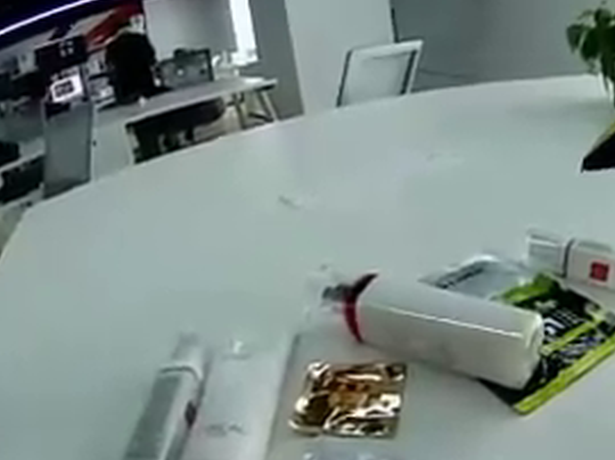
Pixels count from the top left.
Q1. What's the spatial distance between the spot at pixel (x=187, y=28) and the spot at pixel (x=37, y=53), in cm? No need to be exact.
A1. roughly 194 cm

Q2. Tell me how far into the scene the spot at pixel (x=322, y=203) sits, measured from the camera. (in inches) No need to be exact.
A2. roughly 23 in

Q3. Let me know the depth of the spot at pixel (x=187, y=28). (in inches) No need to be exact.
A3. roughly 218 in

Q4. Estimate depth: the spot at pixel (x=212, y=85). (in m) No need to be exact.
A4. roughly 3.01 m

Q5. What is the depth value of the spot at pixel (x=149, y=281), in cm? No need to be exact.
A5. roughly 49 cm

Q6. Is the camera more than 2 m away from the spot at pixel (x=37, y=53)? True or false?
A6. true

